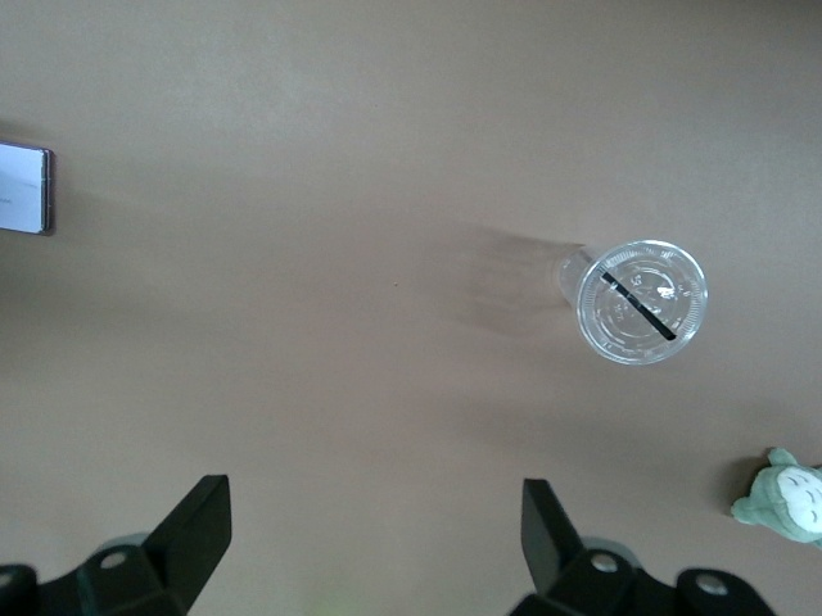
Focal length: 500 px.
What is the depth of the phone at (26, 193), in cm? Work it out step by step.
Real size ≈ 8.4 cm
Edges: (26, 146), (26, 231)
Size in pixels = 231 - 146 = 85 px
Depth = focal length × real size / size in pixels = 500 × 8.4 / 85 = 49.4 cm
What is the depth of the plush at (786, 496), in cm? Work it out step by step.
Real size ≈ 7.4 cm
Edges: (775, 531), (798, 464)
Size in pixels = √((798 - 775)² + (531 - 464)²) = 71 px
Depth = focal length × real size / size in pixels = 500 × 7.4 / 71 = 52.1 cm
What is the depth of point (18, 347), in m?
0.552
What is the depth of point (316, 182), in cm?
50.2
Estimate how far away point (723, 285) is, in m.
0.513
